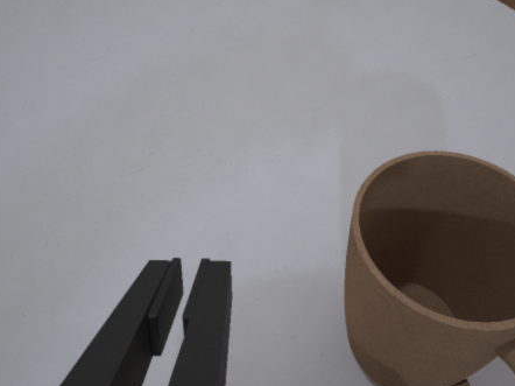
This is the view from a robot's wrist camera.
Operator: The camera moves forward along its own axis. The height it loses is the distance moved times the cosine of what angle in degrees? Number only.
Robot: 38
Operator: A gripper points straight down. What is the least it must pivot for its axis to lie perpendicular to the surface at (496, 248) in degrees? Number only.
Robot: 87
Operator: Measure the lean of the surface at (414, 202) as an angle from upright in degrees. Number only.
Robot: 2
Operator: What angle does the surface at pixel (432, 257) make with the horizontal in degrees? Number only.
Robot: 84
